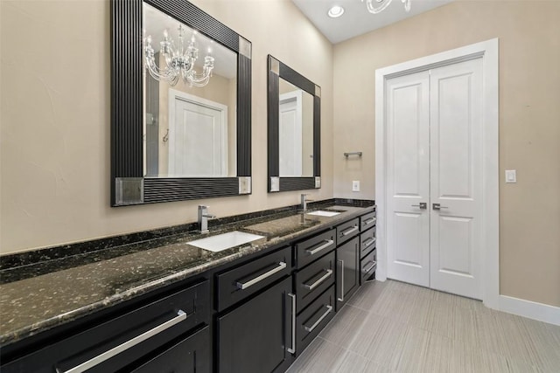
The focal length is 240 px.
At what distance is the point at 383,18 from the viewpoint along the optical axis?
274cm

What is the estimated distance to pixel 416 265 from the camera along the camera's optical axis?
9.15 ft

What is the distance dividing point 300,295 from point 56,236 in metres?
1.26

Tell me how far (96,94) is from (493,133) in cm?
306

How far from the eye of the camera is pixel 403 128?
9.36 feet

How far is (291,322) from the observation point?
56.4 inches

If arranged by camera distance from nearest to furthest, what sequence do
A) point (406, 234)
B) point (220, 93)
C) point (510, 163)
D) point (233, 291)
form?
point (233, 291)
point (220, 93)
point (510, 163)
point (406, 234)

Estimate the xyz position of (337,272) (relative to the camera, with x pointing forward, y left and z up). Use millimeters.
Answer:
(1985, -465, -704)

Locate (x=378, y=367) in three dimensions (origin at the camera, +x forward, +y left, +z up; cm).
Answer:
(159, -64, -118)

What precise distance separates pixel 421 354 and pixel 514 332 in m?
0.91

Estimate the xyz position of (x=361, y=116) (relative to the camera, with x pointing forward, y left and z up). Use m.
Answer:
(3.04, -1.02, 0.87)

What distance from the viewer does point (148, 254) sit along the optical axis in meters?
1.08

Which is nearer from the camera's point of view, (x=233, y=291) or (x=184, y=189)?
(x=233, y=291)

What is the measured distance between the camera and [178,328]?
2.85 ft

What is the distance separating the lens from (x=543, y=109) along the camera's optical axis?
2.09 meters

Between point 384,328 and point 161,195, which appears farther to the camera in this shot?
point 384,328

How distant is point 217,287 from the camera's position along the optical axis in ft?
3.32

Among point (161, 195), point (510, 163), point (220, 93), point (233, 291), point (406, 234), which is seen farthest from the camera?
point (406, 234)

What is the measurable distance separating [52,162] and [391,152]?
118 inches

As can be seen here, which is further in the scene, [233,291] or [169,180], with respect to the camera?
[169,180]

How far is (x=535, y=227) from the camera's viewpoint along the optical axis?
2.13m

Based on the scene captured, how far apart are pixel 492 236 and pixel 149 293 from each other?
285cm

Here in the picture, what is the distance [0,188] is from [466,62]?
11.7 feet
